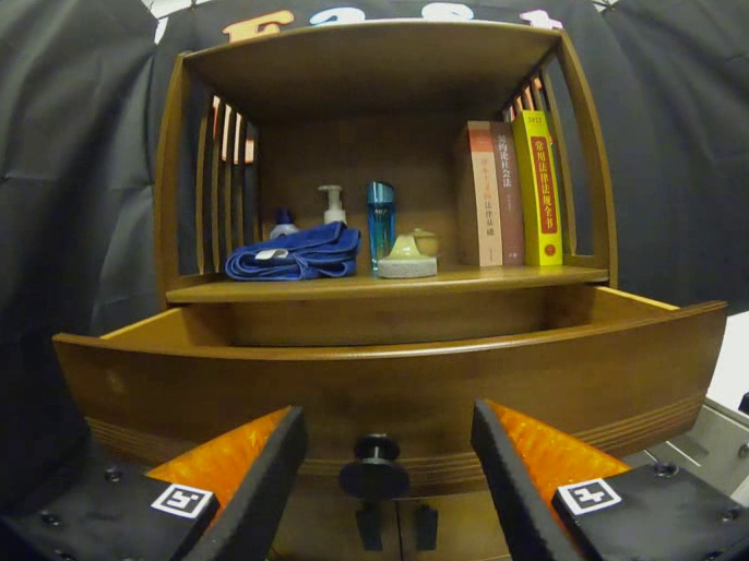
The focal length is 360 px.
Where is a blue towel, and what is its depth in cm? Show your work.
Pixel: (304, 254)
Endpoints: (228, 258), (359, 247)
Size in pixels = sqrt((359 - 228)^2 + (258 - 247)^2) = 131 px
Real size: about 20.0 cm
Depth = focal length * real size / size in pixels = 360 * 20.0 / 131 = 55.0 cm
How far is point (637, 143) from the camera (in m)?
0.97
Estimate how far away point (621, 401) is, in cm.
15.8
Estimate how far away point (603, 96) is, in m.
0.99
